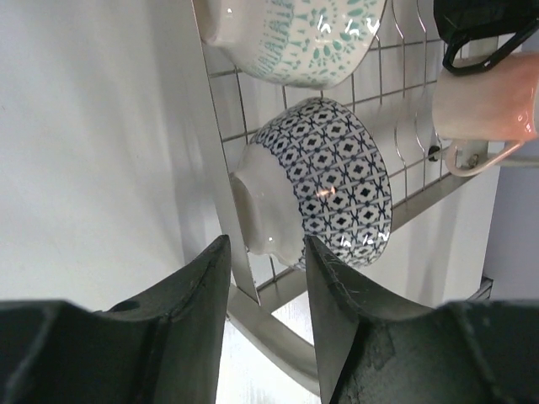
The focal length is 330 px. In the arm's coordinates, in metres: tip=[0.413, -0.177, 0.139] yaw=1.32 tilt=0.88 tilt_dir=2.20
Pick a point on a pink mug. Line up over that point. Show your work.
Pink mug: at (484, 93)
Spot straight below the gripper: (166, 196)
Error right in the picture ≈ 0.282 m
Error up in the picture ≈ 0.079 m
Picture right, in the arm's axes = (cos(yaw), sin(yaw)) = (cos(1.32), sin(1.32)) = (0.248, 0.969)
Picture up, in the arm's axes = (-sin(yaw), cos(yaw)) = (-0.969, 0.248)
Move = error right × picture right + error up × picture up = 0.282 × (0.248, 0.969) + 0.079 × (-0.969, 0.248) = (-0.007, 0.293) m
Target = tip + move = (0.413, -0.177) + (-0.007, 0.293) = (0.406, 0.116) m
Length of the move = √((-0.007)² + 0.293²) = 0.293 m
Already lined up (within 0.02 m)? 0.293 ≥ 0.02, so no
